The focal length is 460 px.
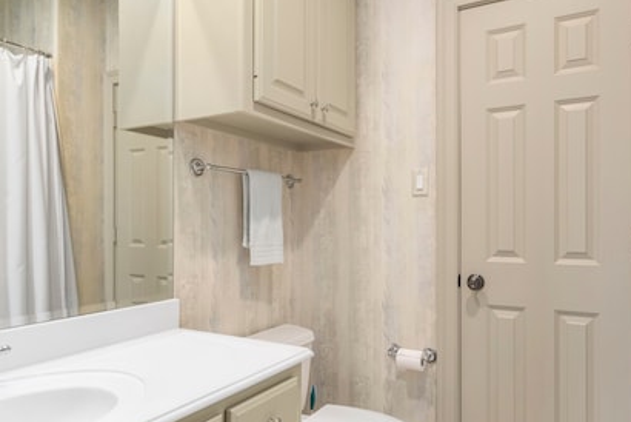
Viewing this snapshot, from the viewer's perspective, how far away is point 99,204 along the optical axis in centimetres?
136

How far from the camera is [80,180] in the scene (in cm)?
131

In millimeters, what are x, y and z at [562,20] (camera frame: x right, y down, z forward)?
(932, -714, 1696)

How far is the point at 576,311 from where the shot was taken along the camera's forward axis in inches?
64.7

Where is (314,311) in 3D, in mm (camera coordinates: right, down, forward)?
(-1, 492, 2206)

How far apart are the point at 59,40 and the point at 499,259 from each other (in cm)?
165

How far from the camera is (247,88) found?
1447mm

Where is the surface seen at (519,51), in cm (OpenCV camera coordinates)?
(80, -62, 176)

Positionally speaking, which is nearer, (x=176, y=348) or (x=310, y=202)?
(x=176, y=348)

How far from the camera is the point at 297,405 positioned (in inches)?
46.8

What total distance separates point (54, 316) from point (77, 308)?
0.22ft

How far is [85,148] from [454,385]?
1.61m

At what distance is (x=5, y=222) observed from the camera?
1.15 meters

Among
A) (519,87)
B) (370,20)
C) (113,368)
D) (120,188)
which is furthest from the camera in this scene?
(370,20)

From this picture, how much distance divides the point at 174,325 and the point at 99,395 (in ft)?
1.82

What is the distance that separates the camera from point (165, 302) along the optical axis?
1.51 metres

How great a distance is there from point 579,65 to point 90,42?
1.65m

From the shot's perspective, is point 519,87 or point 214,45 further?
point 519,87

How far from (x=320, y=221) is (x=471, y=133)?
2.61 ft

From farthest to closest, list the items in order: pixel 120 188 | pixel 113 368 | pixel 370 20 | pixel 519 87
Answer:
pixel 370 20, pixel 519 87, pixel 120 188, pixel 113 368

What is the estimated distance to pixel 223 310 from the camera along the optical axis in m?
1.76

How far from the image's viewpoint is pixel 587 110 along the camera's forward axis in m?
1.65
